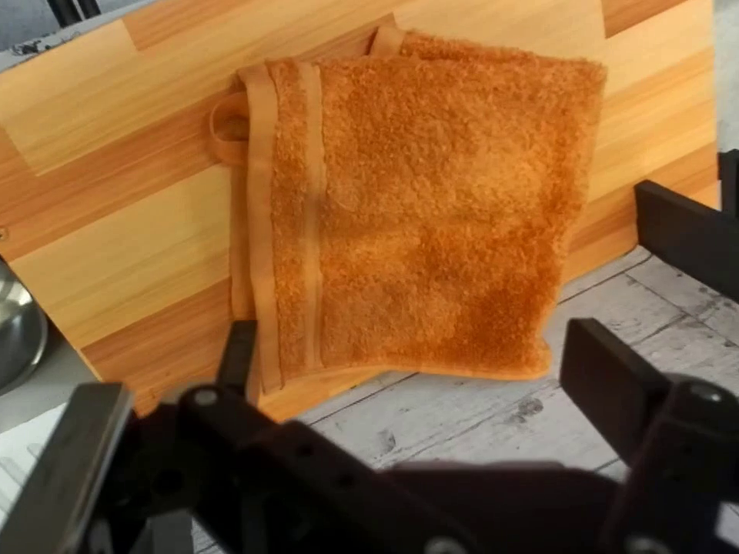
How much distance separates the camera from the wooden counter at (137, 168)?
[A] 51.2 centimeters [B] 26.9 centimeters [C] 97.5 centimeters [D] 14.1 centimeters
B
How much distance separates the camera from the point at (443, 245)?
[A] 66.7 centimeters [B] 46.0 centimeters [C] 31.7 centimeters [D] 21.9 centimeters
C
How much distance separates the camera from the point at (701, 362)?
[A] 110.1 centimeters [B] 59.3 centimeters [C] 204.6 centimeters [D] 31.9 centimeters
D
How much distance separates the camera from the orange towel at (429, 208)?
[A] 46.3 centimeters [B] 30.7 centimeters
B
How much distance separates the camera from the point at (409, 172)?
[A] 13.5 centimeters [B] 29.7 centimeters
B
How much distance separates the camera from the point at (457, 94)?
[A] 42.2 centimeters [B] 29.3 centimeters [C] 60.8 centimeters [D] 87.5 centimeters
B
